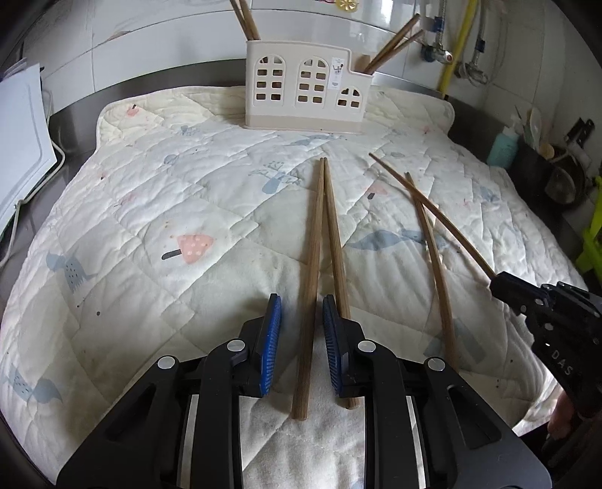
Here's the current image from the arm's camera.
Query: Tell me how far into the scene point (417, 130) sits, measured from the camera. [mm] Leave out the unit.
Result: 432
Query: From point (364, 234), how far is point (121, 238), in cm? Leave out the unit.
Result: 19.3
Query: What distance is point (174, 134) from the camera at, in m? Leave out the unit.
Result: 0.294
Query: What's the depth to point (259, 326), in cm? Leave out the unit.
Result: 9.2
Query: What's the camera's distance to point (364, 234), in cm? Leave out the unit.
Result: 17.2
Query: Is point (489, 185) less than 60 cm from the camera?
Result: Yes.
